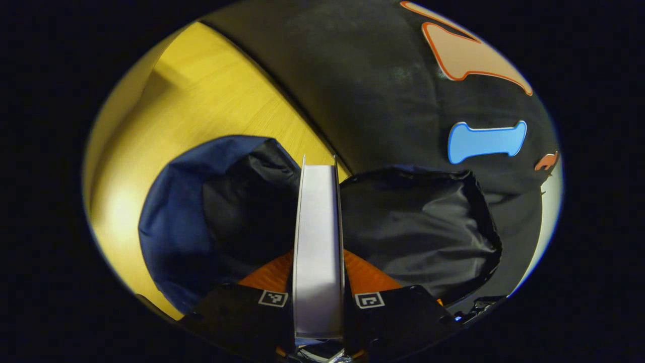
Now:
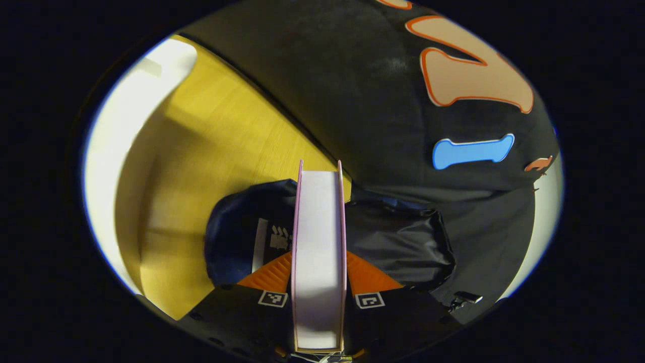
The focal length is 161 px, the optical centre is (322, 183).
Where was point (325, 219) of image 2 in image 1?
moved
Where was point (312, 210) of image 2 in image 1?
moved
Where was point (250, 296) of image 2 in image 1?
on the gripper
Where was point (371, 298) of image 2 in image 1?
on the gripper
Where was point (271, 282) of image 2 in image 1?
on the gripper
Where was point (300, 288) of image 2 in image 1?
on the gripper
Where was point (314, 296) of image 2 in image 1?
on the gripper
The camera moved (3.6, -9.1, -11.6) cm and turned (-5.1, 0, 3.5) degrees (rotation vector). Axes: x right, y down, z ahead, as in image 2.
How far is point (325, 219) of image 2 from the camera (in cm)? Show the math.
Same point in image 1: it moved, so can't triangulate
Depth by eye ≈ 11.5 cm
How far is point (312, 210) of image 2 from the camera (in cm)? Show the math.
Same point in image 1: it moved, so can't triangulate
Depth by eye ≈ 12.0 cm
